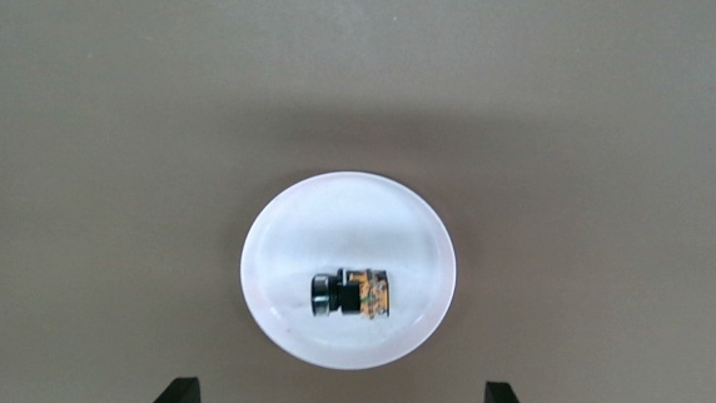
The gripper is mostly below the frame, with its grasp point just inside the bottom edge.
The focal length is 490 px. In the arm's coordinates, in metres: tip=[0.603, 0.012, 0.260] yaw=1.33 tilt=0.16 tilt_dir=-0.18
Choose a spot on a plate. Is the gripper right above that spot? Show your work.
Plate: at (347, 197)
Where the gripper would land: (359, 203)
Error right in the image ≈ -0.010 m
Error up in the image ≈ 0.005 m
Image right, in the arm's axes = (cos(yaw), sin(yaw)) = (cos(1.33), sin(1.33)) = (0.238, 0.971)
Image up, in the arm's axes = (-sin(yaw), cos(yaw)) = (-0.971, 0.238)
Move = error right × image right + error up × image up = -0.010 × (0.238, 0.971) + 0.005 × (-0.971, 0.238) = (-0.007, -0.009) m
Target = tip + move = (0.603, 0.012) + (-0.007, -0.009) = (0.596, 0.003) m
Distance to move = √((-0.007)² + (-0.009)²) = 0.011 m
Lined up (within 0.02 m)? 0.011 < 0.02, so yes
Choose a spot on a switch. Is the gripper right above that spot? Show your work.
Switch: at (352, 294)
Where the gripper would land: (359, 203)
Error right in the image ≈ -0.007 m
Error up in the image ≈ -0.075 m
Image right, in the arm's axes = (cos(yaw), sin(yaw)) = (cos(1.33), sin(1.33)) = (0.238, 0.971)
Image up, in the arm's axes = (-sin(yaw), cos(yaw)) = (-0.971, 0.238)
Move = error right × image right + error up × image up = -0.007 × (0.238, 0.971) + (-0.075) × (-0.971, 0.238) = (0.071, -0.025) m
Target = tip + move = (0.603, 0.012) + (0.071, -0.025) = (0.674, -0.013) m
Distance to move = √(0.071² + (-0.025)²) = 0.075 m
Lined up (within 0.02 m)? 0.075 ≥ 0.02, so no
